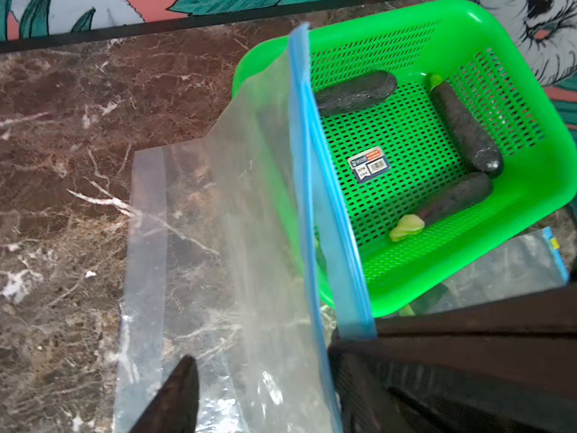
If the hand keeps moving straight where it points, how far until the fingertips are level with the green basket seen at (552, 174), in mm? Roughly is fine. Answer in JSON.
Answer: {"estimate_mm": 278}
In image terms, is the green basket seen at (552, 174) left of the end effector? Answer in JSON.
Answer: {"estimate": false}
